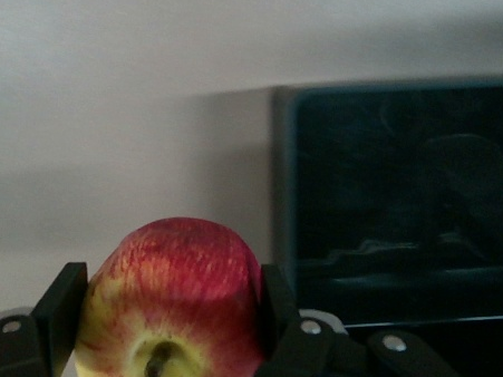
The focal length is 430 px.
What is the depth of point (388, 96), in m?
0.345
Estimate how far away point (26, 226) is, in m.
0.364
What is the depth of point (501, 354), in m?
0.359
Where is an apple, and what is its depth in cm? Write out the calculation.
Location: (168, 309)
Edge pixels: (83, 307), (261, 307)
Size in pixels = 261 − 83 = 178 px
True size ≈ 5.6 cm
Distance from the camera = focal length × true size / size in pixels = 430 × 5.6 / 178 = 13.5 cm
